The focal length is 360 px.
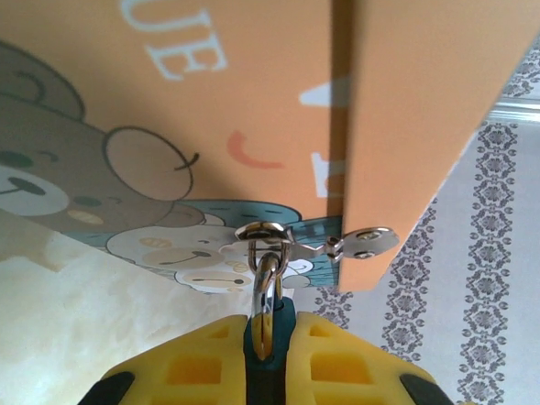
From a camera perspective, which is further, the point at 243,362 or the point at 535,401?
the point at 535,401

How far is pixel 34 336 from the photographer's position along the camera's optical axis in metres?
0.11

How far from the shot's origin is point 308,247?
8.8 cm

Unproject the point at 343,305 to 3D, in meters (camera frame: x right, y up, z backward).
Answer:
(0.141, -0.198, -0.695)

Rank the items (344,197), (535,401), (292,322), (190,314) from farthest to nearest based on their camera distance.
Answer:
(535,401) → (190,314) → (292,322) → (344,197)

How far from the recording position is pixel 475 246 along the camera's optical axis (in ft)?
2.24

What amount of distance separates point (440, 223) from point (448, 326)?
0.630 feet

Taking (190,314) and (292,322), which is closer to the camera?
(292,322)

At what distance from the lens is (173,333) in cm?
20.9

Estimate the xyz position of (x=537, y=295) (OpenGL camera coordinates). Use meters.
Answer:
(0.473, -0.164, -0.639)

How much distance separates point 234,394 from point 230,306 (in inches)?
10.05

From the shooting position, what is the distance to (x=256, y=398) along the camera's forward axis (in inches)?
2.60

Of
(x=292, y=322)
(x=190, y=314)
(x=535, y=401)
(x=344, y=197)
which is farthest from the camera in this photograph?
(x=535, y=401)

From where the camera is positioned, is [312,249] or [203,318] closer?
[312,249]

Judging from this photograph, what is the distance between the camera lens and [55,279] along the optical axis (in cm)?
11.7

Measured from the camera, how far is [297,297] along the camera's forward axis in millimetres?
714

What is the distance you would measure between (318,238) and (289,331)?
0.070ft

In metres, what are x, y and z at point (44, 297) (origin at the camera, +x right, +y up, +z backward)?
(-0.073, -0.031, -0.114)

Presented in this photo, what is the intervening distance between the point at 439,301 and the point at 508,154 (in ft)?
1.06

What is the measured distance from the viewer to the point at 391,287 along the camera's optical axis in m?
0.69

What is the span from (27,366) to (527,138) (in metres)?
0.86

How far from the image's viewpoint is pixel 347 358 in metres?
0.07

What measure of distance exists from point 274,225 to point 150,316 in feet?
0.44
